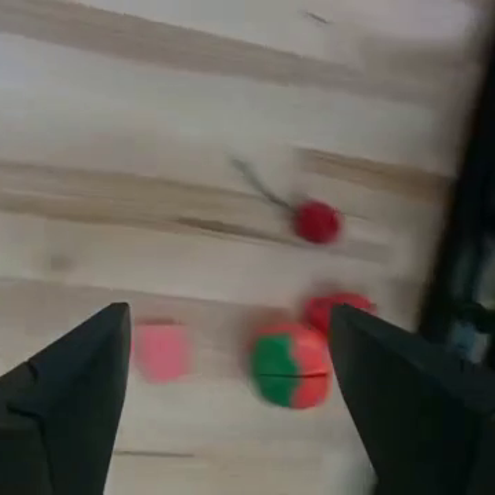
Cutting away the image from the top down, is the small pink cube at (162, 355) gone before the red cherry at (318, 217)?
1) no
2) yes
1)
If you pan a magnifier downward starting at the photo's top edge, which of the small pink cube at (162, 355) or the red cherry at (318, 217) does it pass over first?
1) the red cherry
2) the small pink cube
1)
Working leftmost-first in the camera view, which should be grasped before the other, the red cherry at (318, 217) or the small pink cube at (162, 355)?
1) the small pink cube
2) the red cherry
1)
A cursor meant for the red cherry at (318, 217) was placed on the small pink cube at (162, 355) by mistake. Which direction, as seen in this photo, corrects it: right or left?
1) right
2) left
1)
